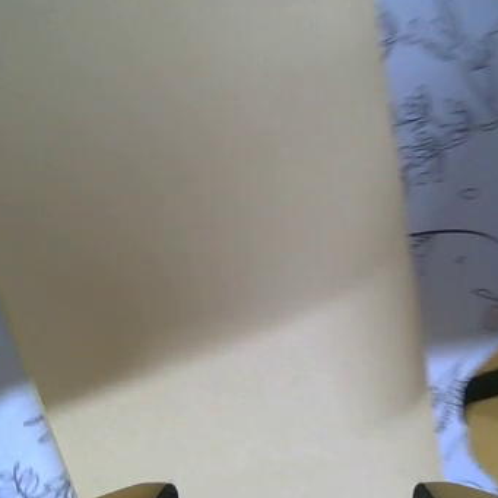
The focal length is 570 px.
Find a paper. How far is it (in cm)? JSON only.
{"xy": [161, 120], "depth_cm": 12.2}
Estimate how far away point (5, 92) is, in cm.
10.7
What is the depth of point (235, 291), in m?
0.137
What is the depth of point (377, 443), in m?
0.168
